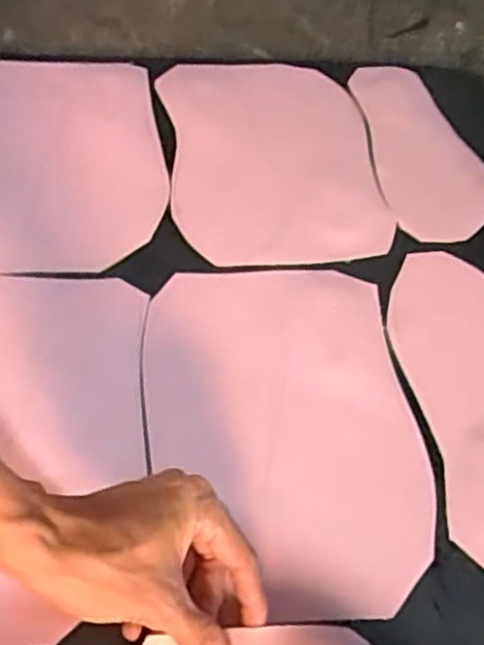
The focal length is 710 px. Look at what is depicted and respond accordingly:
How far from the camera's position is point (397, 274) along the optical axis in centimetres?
58.2

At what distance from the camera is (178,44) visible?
78.2cm

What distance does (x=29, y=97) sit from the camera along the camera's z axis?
27.94 inches

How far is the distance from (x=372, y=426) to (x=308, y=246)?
0.173 m

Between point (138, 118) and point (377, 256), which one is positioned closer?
point (377, 256)

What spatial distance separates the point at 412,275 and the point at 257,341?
148 mm

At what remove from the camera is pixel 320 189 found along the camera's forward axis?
642mm

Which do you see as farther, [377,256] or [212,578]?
[377,256]

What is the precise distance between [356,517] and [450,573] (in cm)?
6.8

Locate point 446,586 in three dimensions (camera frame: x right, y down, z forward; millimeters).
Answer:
(128, 165, 442)

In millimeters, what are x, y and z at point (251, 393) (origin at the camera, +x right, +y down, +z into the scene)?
(7, 51, 520)

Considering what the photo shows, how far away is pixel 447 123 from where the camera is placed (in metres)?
0.675

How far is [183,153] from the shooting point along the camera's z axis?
688mm

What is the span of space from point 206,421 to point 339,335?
0.117 metres

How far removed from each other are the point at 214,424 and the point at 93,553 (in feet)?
0.554

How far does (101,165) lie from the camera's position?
65.4 cm

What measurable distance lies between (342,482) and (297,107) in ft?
1.323

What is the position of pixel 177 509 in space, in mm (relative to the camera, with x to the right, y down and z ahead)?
(-35, 101, 392)

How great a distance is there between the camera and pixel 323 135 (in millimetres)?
685

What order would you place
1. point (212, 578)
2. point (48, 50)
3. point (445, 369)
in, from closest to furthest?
1. point (212, 578)
2. point (445, 369)
3. point (48, 50)

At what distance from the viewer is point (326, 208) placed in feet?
2.035

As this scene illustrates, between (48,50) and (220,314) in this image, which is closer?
(220,314)

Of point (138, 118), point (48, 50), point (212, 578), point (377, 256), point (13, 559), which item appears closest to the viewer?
point (13, 559)
